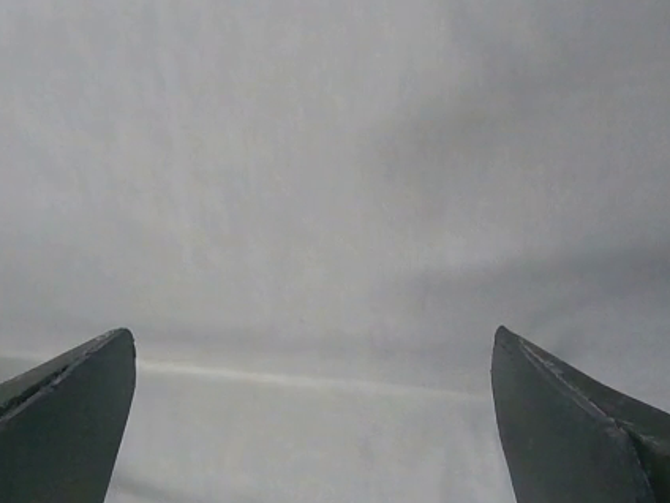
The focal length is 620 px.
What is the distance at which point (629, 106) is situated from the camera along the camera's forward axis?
197 millimetres

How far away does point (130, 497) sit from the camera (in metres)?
0.31

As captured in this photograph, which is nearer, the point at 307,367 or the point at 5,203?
the point at 307,367

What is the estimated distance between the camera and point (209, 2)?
0.24m

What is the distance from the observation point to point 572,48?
20.0cm

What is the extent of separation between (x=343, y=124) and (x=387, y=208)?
3.5 centimetres

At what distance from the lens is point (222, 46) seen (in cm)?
24.2

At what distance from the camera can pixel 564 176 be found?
0.683 feet

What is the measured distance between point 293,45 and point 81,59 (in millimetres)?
99

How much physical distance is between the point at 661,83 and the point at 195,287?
0.19m

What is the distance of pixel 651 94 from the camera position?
0.639 feet

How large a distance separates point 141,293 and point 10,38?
0.13 meters

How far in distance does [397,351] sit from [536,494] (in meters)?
0.13

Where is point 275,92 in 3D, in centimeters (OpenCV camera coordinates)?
(-2.3, -6.0, 23.8)

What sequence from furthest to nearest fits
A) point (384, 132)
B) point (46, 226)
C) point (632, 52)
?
1. point (46, 226)
2. point (384, 132)
3. point (632, 52)

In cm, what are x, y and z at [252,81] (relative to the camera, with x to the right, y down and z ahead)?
(-3.2, -6.5, 24.1)

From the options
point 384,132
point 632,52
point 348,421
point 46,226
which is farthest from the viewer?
point 46,226

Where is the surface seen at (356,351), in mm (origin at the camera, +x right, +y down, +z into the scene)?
(8, 40, 247)

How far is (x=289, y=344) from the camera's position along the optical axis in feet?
0.84

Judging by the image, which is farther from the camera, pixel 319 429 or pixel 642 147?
pixel 319 429

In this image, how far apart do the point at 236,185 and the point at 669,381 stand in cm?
17.4

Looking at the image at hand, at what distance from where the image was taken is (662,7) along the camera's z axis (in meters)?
0.19

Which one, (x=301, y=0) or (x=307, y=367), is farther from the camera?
(x=307, y=367)
